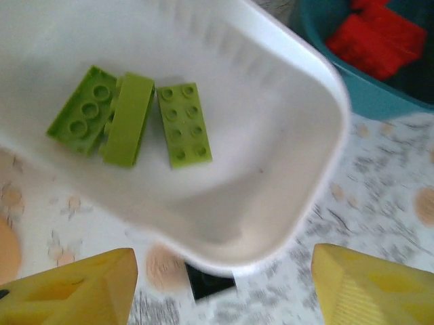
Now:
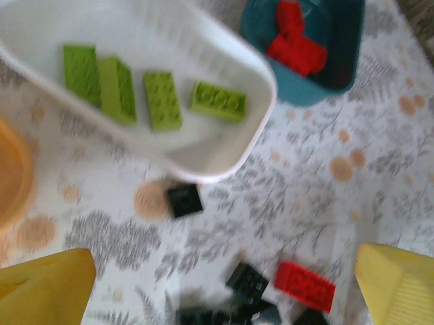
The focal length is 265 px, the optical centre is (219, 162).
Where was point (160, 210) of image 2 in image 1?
[179, 277]
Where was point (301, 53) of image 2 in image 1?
[384, 38]
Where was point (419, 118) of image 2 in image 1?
out of view
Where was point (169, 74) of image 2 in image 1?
[191, 87]
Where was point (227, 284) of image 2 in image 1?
out of view
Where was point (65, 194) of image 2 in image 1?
[58, 261]
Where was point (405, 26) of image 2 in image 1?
out of view
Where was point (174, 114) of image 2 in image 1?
[199, 148]
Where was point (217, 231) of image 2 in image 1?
[253, 301]
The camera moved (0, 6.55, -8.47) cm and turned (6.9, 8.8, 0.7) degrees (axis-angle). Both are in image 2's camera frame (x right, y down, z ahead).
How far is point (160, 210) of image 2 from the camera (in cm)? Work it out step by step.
Match in image 1: (179, 277)
Lens distortion: small
With the camera's turn undone = (179, 277) rotated by (-6.9, -8.8, -0.7) degrees = (134, 323)
Parallax in y = 323 - 210 = 113 px
Pixels from centre = 323 - 162 = 161 px
Depth = (focal length · move down - pixels from centre · move ahead) / parallax = (265 · 6.55 - 161 · (-8.47)) / 113 = (1735.75 - (-1363.67)) / 113 = 3099.42 / 113 = 27.4 cm
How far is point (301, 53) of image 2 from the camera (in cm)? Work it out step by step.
Match in image 1: (384, 38)
Lens distortion: small
With the camera's turn undone = (384, 38) rotated by (-6.9, -8.8, -0.7) degrees = (325, 81)
Parallax in y = 81 - 53 = 28 px
Pixels from centre = 81 - 162 = -81 px
Depth = (focal length · move down - pixels from centre · move ahead) / parallax = (265 · 6.55 - (-81) · (-8.47)) / 28 = (1735.75 - 686.07) / 28 = 1049.68 / 28 = 37.5 cm
